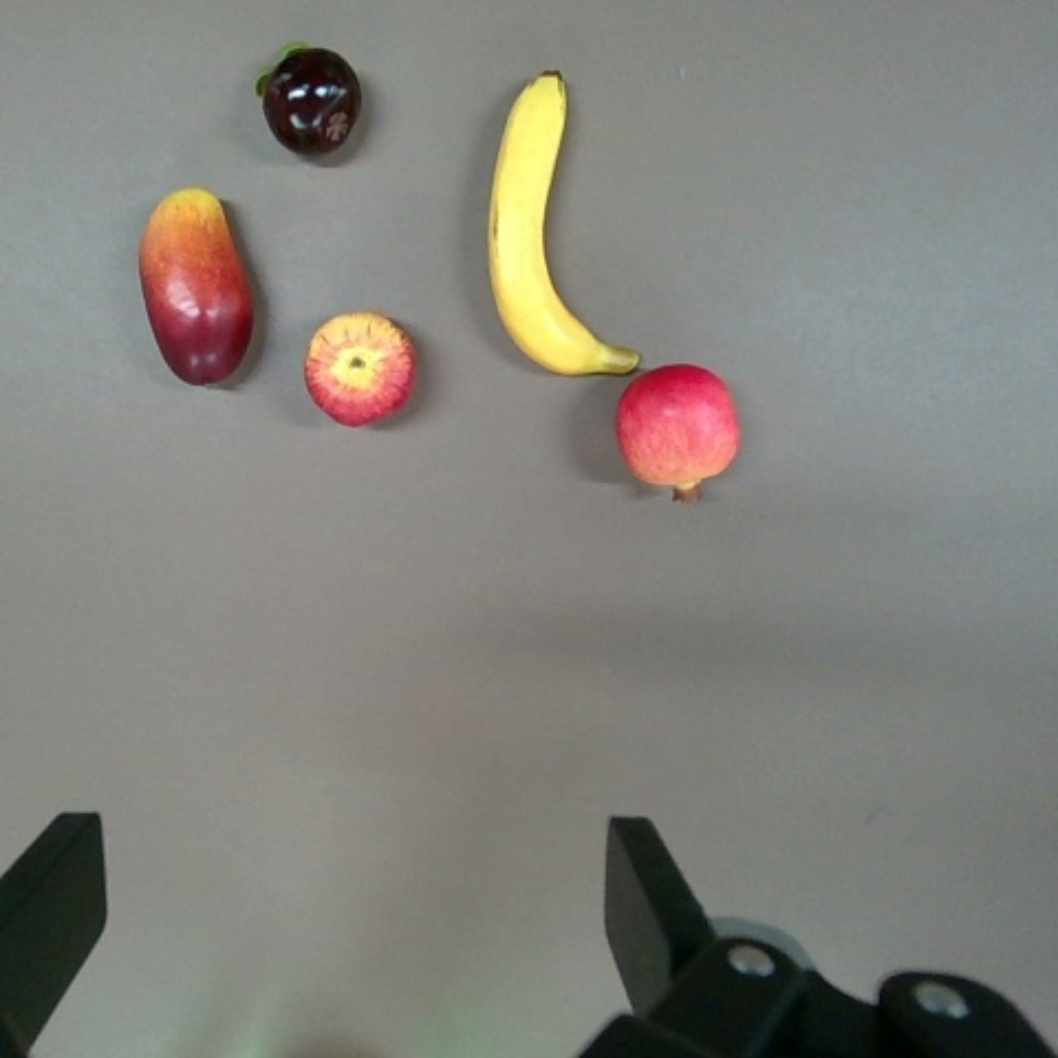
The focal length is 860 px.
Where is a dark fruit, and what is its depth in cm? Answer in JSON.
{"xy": [309, 93], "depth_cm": 50.9}
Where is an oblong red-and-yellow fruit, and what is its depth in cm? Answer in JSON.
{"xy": [197, 292], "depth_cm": 52.7}
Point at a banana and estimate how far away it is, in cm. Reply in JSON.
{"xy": [541, 325], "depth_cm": 54.1}
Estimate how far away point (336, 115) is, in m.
0.515
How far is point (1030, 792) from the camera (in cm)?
62.3
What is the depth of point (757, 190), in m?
0.555
